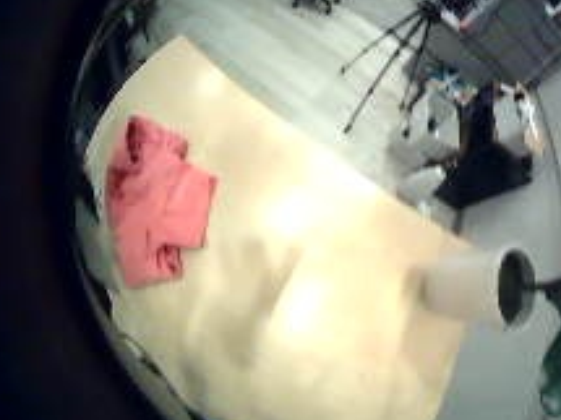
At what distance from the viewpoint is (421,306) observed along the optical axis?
0.373 metres

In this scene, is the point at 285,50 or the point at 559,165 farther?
the point at 285,50

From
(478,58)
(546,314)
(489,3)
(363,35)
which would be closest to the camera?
(546,314)

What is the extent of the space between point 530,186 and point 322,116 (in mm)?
1462

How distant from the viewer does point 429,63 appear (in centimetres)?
108.7

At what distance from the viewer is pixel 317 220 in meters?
0.431

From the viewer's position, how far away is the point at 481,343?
0.496m

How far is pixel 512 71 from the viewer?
499mm

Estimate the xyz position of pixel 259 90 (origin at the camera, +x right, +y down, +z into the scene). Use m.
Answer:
(-0.230, -0.793, 1.364)

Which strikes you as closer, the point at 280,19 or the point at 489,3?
the point at 489,3

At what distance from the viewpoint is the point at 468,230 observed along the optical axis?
0.883 meters

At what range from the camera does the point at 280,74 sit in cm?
139.5

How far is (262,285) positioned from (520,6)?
2.081m

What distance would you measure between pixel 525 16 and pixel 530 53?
1.083 feet

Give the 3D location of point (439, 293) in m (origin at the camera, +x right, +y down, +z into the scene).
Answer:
(0.297, 0.202, 0.317)

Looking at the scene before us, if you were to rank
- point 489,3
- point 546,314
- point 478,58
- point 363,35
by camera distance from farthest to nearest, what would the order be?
1. point 363,35
2. point 478,58
3. point 489,3
4. point 546,314

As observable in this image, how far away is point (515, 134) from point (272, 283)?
42.49 inches

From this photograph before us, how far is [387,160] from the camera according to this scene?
4.003 ft

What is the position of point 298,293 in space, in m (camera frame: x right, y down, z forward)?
(0.022, 0.161, 0.406)

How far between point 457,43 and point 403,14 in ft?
6.380

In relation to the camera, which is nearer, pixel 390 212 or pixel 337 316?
pixel 337 316

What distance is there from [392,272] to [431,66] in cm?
186.0

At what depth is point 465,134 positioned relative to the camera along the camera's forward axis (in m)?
0.754
